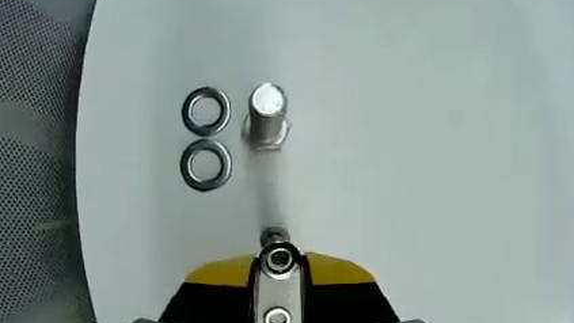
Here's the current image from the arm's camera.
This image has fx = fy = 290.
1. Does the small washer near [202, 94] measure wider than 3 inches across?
No
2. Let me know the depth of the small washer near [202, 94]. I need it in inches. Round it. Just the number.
8
